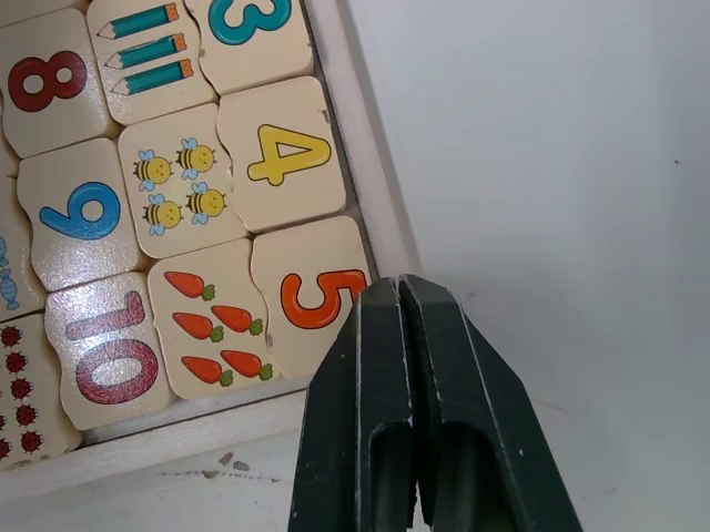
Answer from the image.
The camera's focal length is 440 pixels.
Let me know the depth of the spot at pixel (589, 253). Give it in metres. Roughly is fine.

0.11m

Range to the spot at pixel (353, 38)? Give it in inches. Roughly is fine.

5in

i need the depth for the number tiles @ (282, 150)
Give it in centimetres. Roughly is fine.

11cm

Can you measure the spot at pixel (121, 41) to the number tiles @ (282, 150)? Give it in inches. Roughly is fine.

2in

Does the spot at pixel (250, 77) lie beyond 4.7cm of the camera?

Yes

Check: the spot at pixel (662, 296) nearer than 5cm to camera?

No

